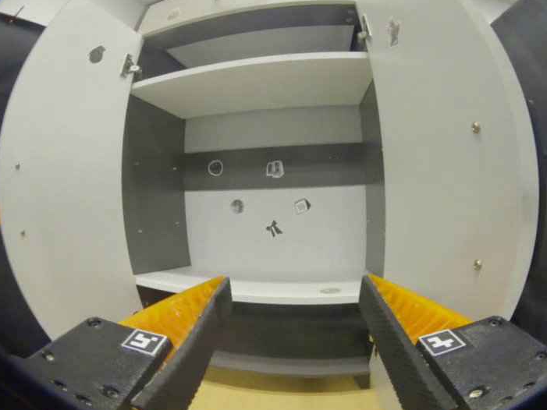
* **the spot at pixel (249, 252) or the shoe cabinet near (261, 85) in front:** The shoe cabinet near (261, 85).
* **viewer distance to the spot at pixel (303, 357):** 532 mm.
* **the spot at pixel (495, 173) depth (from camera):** 97 mm.
